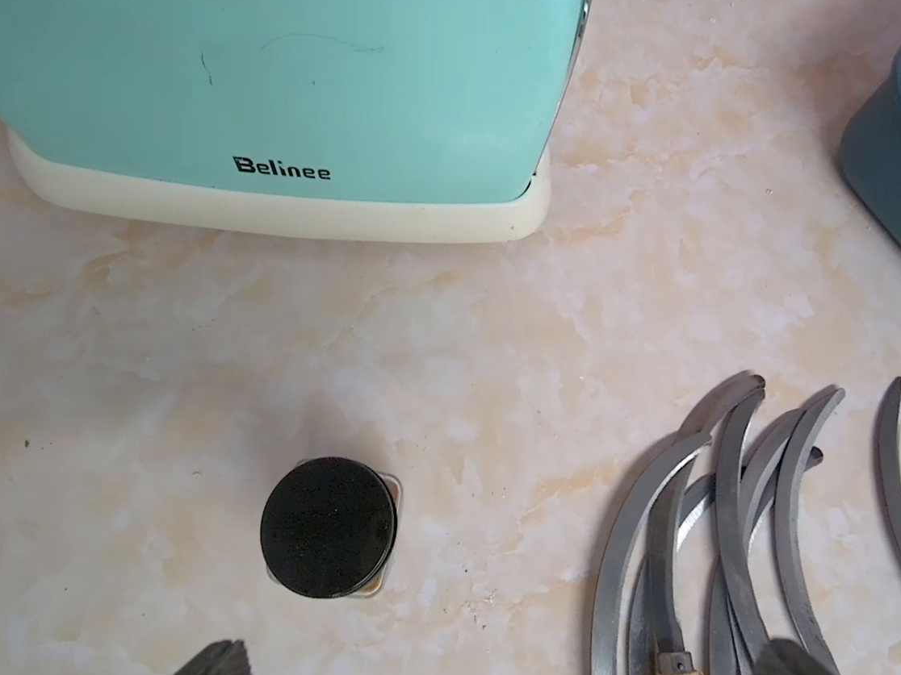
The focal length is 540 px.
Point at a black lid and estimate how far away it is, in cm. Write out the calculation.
Position in the image: (330, 514)
Edge pixels: (261, 527), (396, 527)
Span in the image = 396 - 261 = 135 px
True span ≈ 4.2 cm
Distance = focal length × true span / span in the image = 540 × 4.2 / 135 = 16.8 cm
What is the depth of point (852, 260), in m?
0.379
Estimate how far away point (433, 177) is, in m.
0.266
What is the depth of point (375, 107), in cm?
22.0
